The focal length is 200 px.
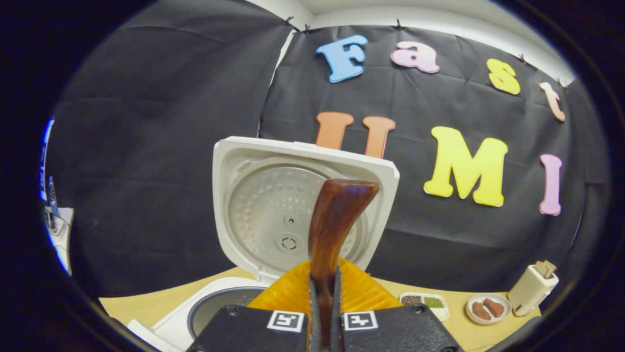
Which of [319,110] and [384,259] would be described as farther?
[319,110]

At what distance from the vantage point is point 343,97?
74.8 centimetres

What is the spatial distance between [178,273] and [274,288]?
855 millimetres

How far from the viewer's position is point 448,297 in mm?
373

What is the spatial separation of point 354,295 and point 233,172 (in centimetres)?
18.7

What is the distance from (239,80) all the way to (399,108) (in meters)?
0.69

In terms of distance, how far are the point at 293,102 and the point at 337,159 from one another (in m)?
0.73

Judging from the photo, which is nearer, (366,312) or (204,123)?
(366,312)

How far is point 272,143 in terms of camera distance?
0.19 meters

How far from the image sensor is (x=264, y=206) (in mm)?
211

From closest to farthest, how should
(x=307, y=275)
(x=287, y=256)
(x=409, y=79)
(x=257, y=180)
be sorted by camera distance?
1. (x=307, y=275)
2. (x=257, y=180)
3. (x=287, y=256)
4. (x=409, y=79)

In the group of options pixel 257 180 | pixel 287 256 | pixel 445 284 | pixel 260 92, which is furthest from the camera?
pixel 260 92

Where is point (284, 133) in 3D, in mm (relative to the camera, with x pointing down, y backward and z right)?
(-209, -808, -124)

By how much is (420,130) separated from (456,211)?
0.38 m

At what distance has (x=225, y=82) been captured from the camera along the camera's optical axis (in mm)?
649

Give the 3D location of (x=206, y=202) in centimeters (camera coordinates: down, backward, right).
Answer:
(11.7, -68.2, -43.7)

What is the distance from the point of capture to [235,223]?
0.734 ft

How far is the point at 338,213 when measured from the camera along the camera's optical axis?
3.54 inches

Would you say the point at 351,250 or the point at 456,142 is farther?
the point at 456,142

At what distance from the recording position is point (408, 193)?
2.045 ft

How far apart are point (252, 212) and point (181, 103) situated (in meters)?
0.64

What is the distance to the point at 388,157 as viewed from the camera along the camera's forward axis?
2.201ft

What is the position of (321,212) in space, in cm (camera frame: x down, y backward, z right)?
(2.0, -9.3, 0.4)
